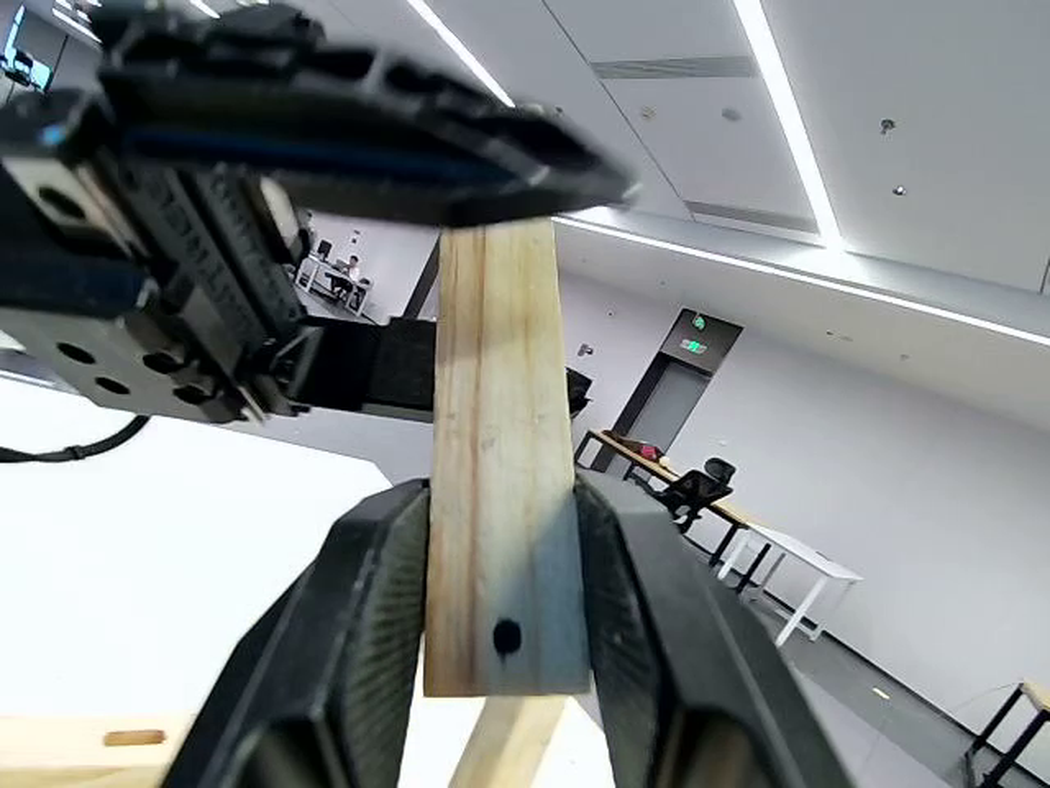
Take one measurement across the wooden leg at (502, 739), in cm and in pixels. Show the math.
True span ~ 2.7 cm
Edges: (474, 727), (541, 757)
Apparent span = sqrt((541 - 474)**2 + (757 - 727)**2) = 73 px
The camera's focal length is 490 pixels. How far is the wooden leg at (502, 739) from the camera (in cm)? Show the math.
Depth = focal length * true span / apparent span = 490 * 2.7 / 73 = 18.1 cm
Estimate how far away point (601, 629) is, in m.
0.077
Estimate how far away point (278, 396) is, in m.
0.150
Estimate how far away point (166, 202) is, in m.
0.105
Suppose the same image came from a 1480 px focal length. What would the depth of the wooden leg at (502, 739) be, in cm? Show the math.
Depth = focal length * true span / apparent span = 1480 * 2.7 / 73 = 54.7 cm
